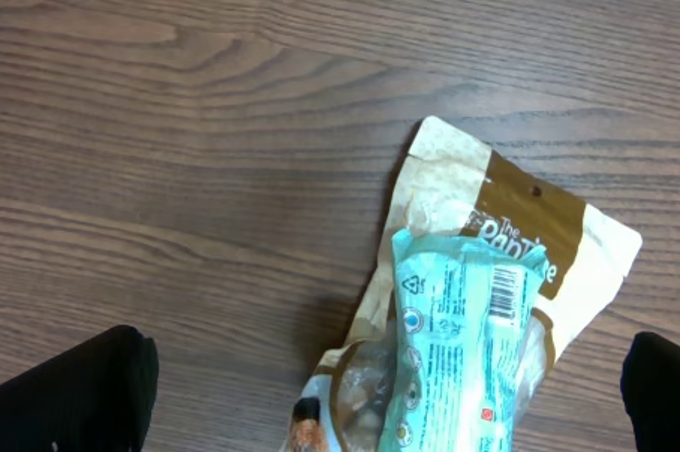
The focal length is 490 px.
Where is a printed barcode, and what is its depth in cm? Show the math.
Location: (507, 288)
Opposite edges: (501, 318), (508, 269)
Size in pixels = √((508 − 501)² + (318 − 269)²) = 49 px
Real size ≈ 2.4 cm
Distance from the camera = focal length × real size / size in pixels = 490 × 2.4 / 49 = 24.0 cm
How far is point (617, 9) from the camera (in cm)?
29.6
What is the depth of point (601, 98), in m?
0.297
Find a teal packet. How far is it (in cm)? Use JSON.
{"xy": [466, 288], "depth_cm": 24.3}
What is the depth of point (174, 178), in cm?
29.7
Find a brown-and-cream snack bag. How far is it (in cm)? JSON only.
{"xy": [463, 195], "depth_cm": 26.2}
